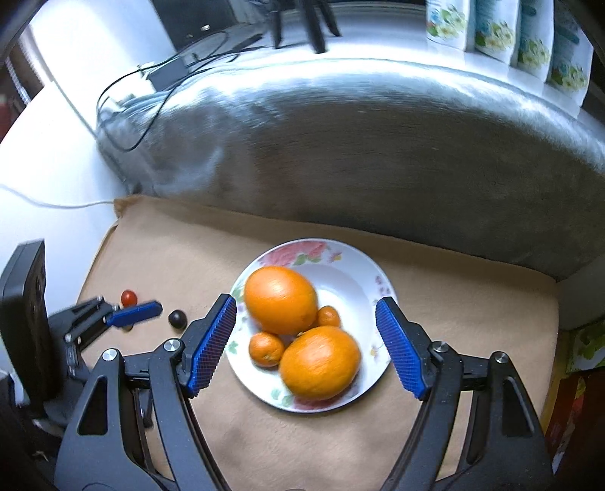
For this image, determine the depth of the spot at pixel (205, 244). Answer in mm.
325 mm

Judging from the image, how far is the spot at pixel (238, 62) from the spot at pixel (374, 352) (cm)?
37 cm

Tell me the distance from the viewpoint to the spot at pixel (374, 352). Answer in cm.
19 cm

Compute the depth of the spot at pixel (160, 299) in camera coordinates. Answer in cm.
30 cm

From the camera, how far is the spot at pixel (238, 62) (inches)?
9 in

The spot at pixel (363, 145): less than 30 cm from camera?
Yes

